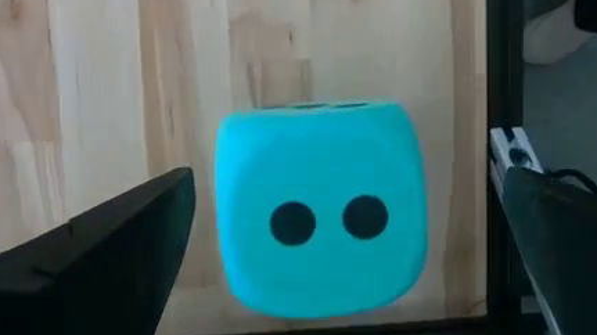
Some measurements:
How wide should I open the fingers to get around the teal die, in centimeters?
7.6 cm
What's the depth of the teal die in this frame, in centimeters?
16.1 cm
